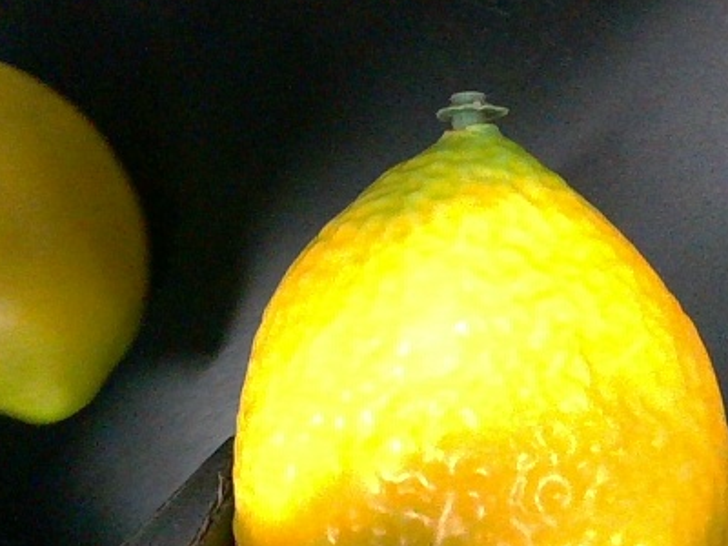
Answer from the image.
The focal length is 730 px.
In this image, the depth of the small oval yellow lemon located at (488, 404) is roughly 68 millimeters.
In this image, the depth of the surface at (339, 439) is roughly 71 millimeters.
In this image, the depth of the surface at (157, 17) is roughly 170 millimeters.
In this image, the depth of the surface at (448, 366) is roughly 70 millimeters.
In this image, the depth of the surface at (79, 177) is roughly 147 millimeters.
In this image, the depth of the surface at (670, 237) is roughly 138 millimeters.
